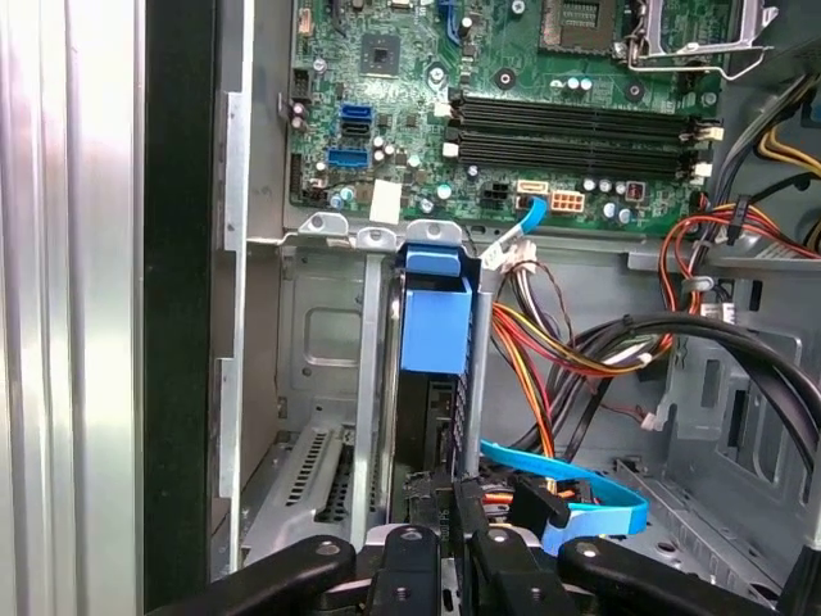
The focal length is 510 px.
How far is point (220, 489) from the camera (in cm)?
15.7
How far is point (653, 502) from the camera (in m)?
0.275
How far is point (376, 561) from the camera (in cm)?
10.8
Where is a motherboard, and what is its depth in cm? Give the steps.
Position in the image: (452, 109)
Edge pixels: (289, 99), (716, 121)
Apparent size = √((716 - 289)² + (121 - 99)²) = 428 px
Actual size ≈ 24.1 cm
Distance = focal length · actual size / apparent size = 510 · 24.1 / 428 = 28.7 cm
